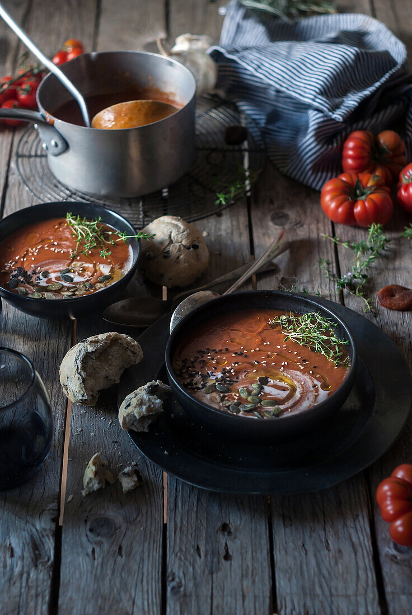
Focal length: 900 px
the bitten bread roll at pixel (97, 365) long side (meters): 0.071
the bread crumb at pixel (96, 474) long side (meters): 0.034
the tomato on the vine at pixel (357, 199) long side (meters): 0.074
dist the bitten bread roll at pixel (97, 365) to the tomato on the vine at pixel (357, 199) (meters): 0.348
the bread crumb at pixel (96, 474) distance from lens (meters): 0.700
width (the bread crumb at pixel (96, 474)) (meters): 0.024
larger camera distance the bitten bread roll at pixel (97, 365) or the ladle in pot at pixel (132, 114): ladle in pot
the thyme sprig at pixel (360, 262) - width (meters): 0.054
